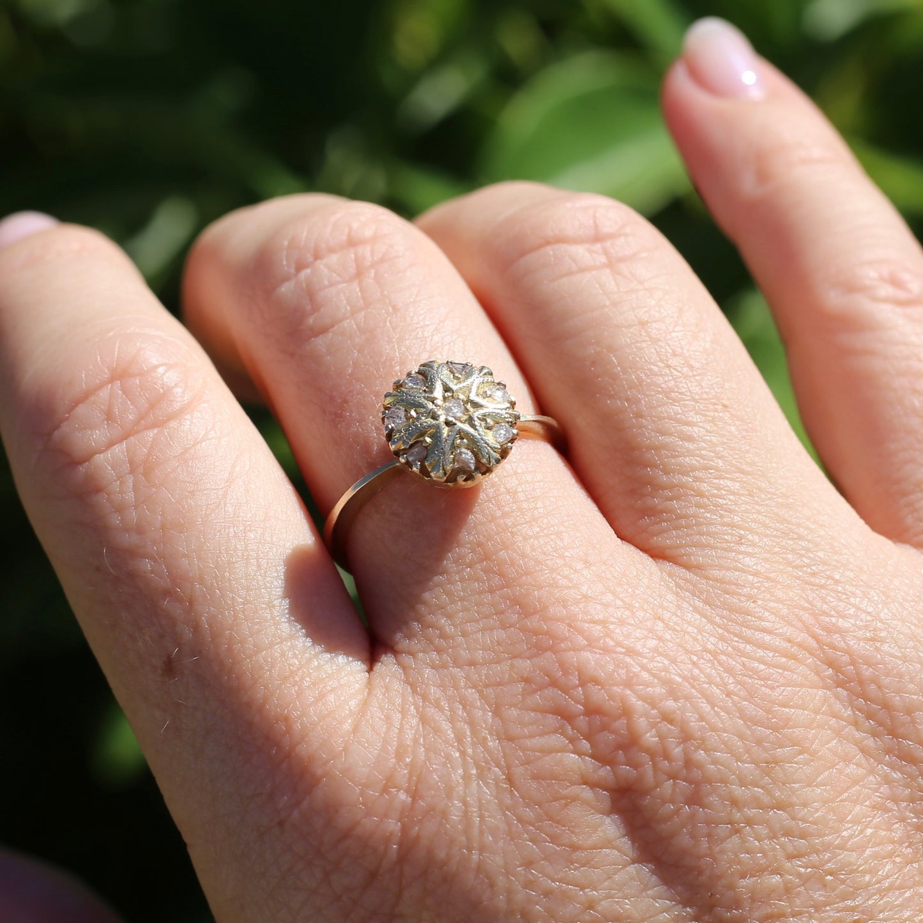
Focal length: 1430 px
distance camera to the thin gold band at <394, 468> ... 111 mm.
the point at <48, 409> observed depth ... 116 mm.
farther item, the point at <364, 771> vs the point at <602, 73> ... The point at <602, 73>.
